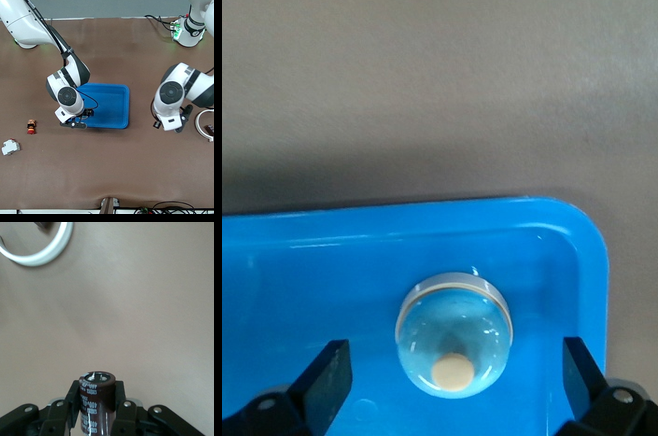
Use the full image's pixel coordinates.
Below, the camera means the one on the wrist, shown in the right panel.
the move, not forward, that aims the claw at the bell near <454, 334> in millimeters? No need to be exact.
1 millimeter to the left, 0 millimeters up
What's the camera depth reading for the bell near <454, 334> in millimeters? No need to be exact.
174 millimeters
